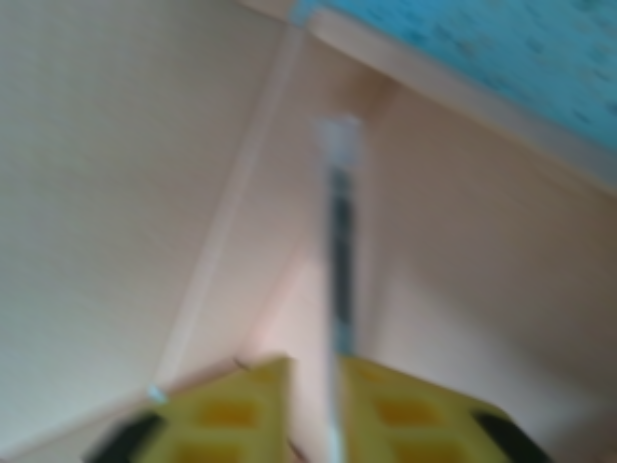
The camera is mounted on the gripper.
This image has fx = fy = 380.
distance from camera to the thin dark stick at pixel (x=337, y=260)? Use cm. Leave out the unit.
12.5
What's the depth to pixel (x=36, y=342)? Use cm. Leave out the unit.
9.0
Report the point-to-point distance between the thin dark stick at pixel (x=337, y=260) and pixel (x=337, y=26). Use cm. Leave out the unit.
7.1
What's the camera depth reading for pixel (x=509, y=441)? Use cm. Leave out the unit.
5.6
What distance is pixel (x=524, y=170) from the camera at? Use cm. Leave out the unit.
9.2
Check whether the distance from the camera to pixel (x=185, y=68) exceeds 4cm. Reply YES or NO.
YES
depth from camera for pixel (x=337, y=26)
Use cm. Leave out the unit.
7.4
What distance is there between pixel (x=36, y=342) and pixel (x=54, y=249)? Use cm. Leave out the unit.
2.9
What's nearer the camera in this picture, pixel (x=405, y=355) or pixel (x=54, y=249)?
pixel (x=54, y=249)
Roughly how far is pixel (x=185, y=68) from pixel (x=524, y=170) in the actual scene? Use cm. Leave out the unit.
8.0
